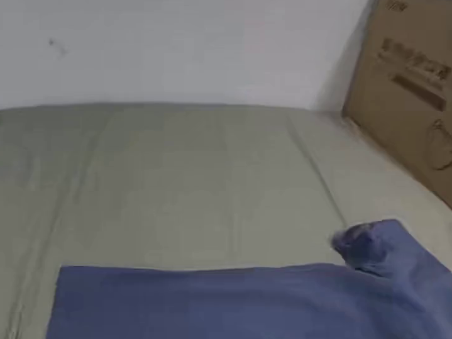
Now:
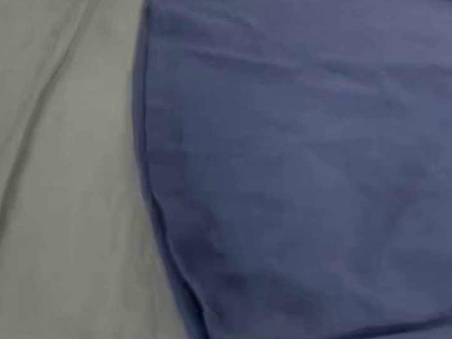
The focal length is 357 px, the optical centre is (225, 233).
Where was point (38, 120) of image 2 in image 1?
out of view
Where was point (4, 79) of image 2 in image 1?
out of view
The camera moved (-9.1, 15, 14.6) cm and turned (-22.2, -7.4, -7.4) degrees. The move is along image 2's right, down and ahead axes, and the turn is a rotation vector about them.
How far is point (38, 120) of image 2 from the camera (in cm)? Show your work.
In image 1: out of view, so can't triangulate
Depth ~ 18.1 cm
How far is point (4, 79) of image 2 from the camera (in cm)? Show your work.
In image 1: out of view, so can't triangulate
Depth ~ 19.3 cm
